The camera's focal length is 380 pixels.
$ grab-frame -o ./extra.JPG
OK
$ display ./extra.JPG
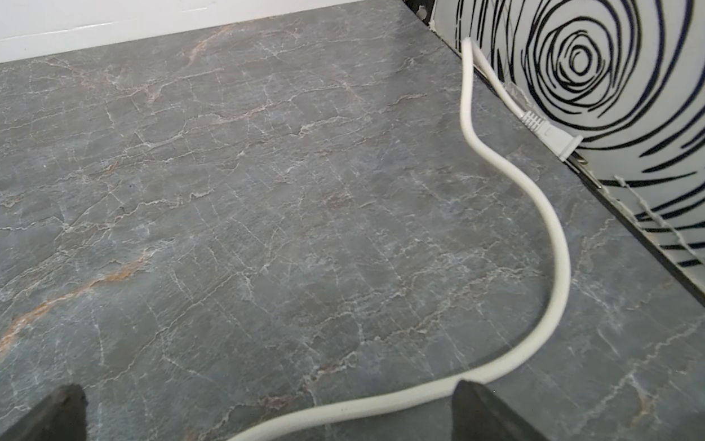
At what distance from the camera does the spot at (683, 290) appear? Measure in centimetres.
23.4 cm
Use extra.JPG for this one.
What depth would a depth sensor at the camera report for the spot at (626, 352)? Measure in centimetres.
20.8 cm
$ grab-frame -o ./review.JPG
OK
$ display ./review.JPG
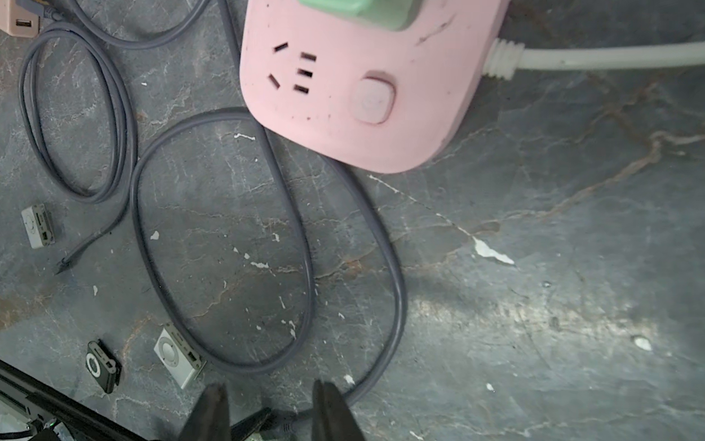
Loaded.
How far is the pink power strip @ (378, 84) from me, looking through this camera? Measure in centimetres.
14.1 cm
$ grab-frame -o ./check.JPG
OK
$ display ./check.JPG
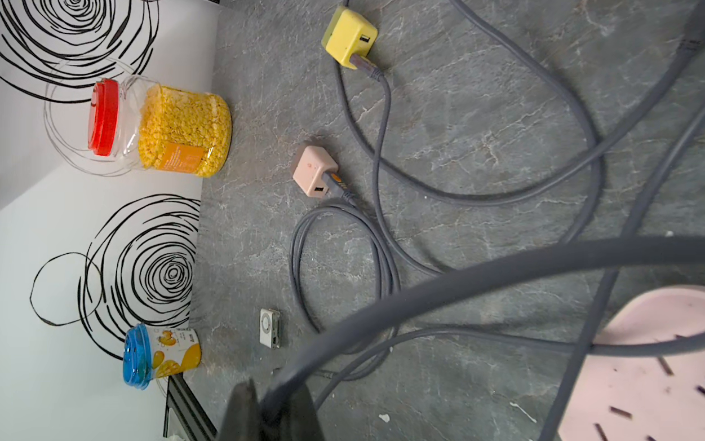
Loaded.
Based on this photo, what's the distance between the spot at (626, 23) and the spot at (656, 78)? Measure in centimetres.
3.3 cm
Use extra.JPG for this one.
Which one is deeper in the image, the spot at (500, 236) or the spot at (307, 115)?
the spot at (307, 115)
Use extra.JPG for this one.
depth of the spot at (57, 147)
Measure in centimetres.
24.8 cm
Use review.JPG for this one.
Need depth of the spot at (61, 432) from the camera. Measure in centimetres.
38.3 cm
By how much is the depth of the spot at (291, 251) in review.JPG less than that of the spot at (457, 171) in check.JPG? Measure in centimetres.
8.5 cm
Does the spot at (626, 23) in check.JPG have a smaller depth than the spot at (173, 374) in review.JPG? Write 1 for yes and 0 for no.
1
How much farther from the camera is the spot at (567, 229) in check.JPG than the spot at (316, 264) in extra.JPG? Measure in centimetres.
3.8 cm
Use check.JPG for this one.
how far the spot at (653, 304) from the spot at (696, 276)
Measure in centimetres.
3.2 cm
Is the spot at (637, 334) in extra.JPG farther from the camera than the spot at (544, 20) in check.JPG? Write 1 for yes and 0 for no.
0
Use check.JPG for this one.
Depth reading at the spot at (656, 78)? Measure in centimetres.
22.6 cm
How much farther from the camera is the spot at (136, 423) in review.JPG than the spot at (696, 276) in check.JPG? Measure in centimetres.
12.3 cm
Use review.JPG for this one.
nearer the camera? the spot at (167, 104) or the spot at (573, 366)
the spot at (573, 366)
